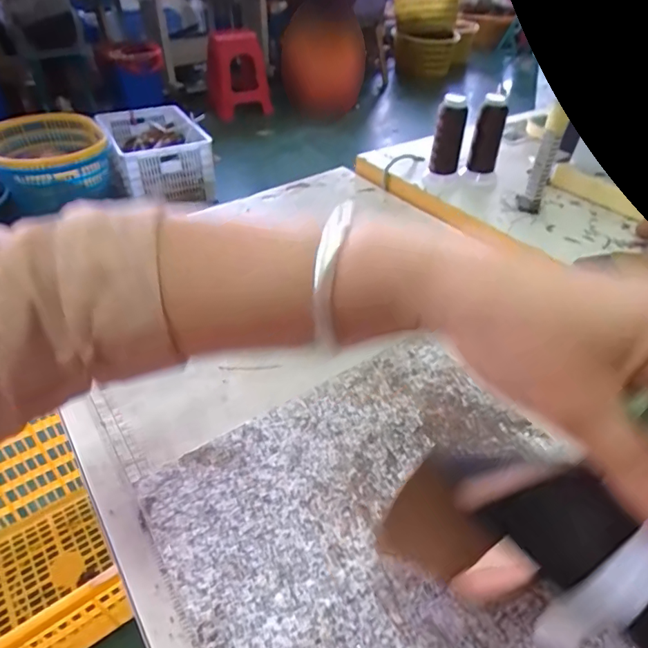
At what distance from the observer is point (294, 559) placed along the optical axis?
32.6cm

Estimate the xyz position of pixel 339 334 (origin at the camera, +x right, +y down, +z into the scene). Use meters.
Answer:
(0.007, 0.004, 0.208)

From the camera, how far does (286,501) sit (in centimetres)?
35.7

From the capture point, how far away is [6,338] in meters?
0.20

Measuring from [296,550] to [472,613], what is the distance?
0.12 metres

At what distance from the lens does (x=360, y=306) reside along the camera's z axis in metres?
0.19

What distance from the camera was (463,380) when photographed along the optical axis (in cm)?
44.5

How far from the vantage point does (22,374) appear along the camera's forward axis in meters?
0.21

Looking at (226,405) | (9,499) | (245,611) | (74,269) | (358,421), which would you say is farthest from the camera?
(9,499)

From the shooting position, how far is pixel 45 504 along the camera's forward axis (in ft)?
3.63

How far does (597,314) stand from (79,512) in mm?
1239

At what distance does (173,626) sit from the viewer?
31.7 cm

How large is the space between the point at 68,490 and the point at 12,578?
0.20 meters

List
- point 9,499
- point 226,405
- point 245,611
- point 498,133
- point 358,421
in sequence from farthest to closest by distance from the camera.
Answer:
point 9,499 → point 498,133 → point 226,405 → point 358,421 → point 245,611

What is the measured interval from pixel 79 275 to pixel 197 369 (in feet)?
0.95

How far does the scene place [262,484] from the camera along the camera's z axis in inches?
14.46

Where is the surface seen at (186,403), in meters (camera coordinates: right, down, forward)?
(-0.130, 0.075, 0.455)

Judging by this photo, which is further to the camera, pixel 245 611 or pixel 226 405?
pixel 226 405

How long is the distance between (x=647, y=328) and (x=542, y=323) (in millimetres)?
28

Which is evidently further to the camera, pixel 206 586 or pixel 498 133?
pixel 498 133

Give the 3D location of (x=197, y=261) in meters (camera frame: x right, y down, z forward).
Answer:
(-0.054, -0.026, 0.204)

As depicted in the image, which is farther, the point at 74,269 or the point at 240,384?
the point at 240,384

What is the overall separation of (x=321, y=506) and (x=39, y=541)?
100.0 centimetres
